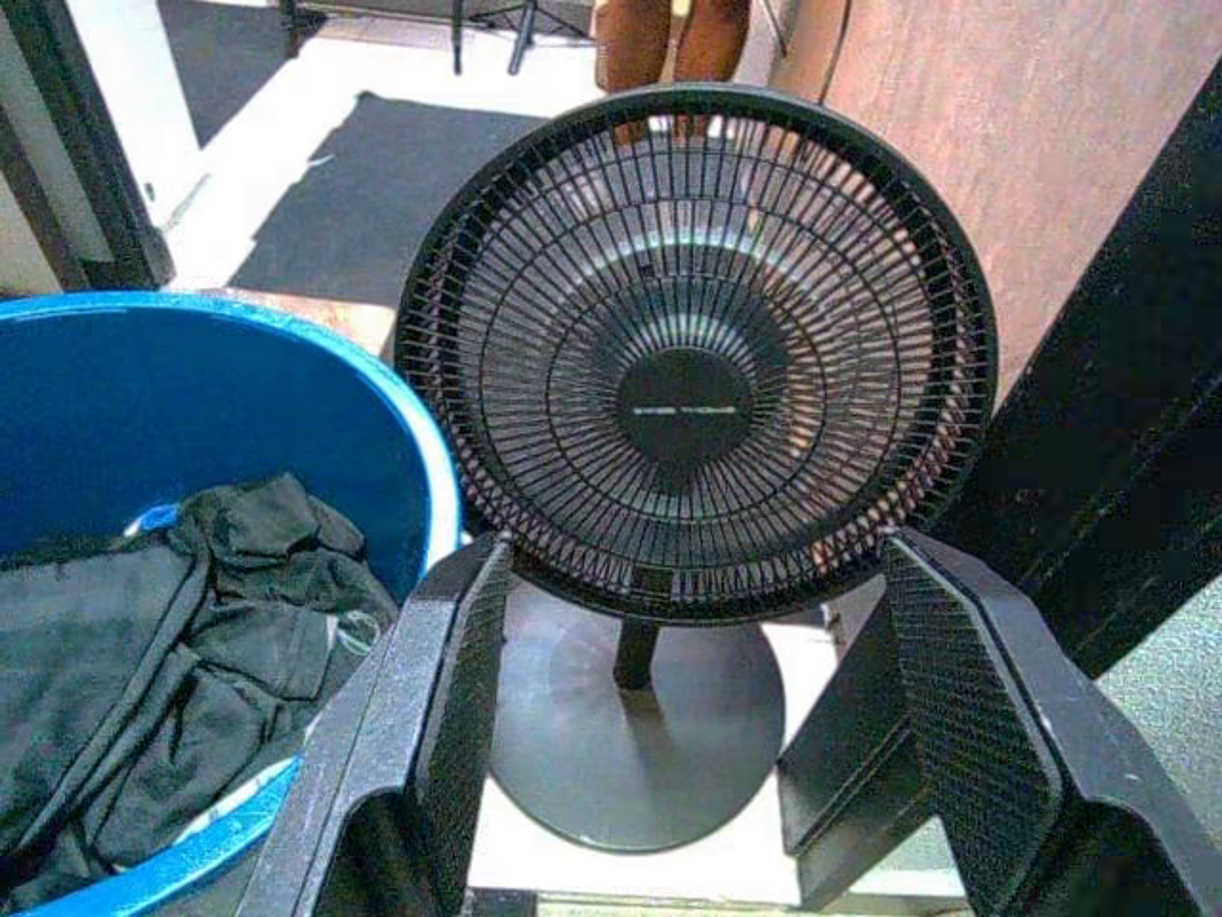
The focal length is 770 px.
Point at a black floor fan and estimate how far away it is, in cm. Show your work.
Location: (697, 339)
Edge pixels: (408, 283), (860, 579)
Apparent size = √((860 - 408)² + (579 - 283)²) = 540 px
True size ≈ 32.8 cm
Depth = focal length · true size / apparent size = 770 · 32.8 / 540 = 46.8 cm
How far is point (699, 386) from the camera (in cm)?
44.1
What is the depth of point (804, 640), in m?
0.888
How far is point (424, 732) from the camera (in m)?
0.074
